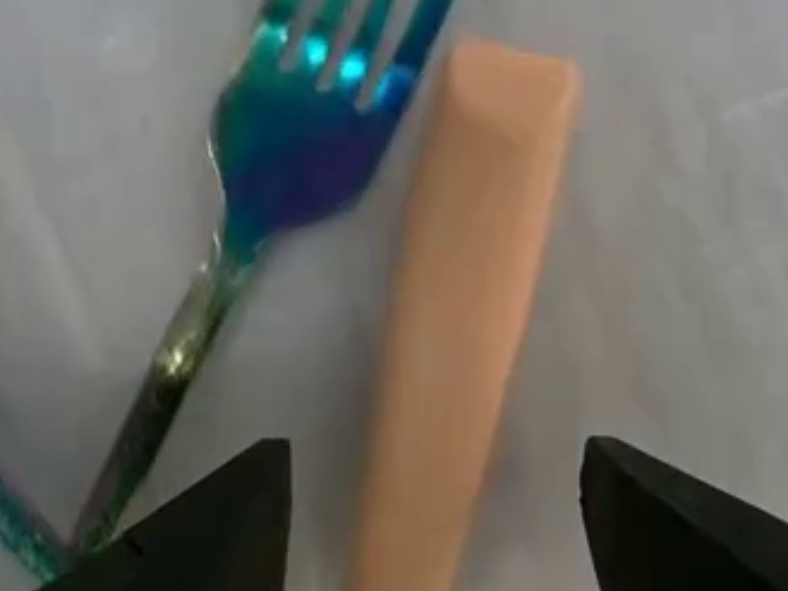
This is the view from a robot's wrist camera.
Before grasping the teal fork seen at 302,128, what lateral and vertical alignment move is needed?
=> left 0.9 inches and up 1.8 inches
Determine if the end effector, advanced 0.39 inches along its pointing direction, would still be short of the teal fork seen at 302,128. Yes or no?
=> yes
